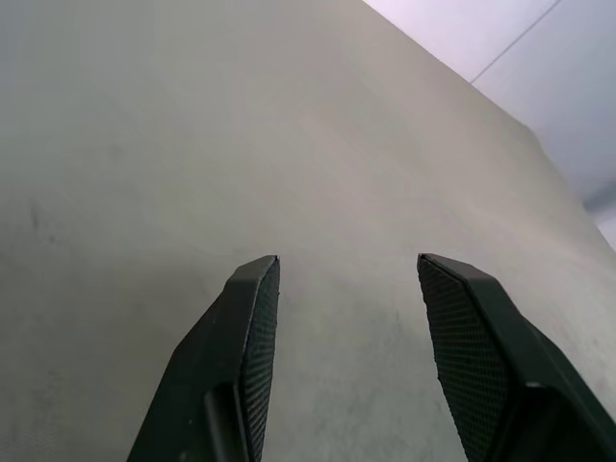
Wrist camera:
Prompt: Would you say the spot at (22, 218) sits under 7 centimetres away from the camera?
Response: no

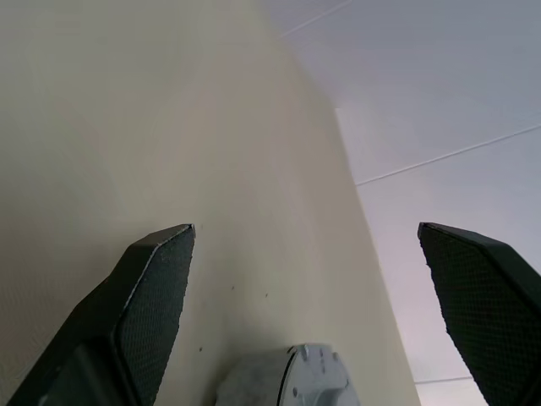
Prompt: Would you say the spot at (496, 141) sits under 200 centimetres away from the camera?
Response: yes

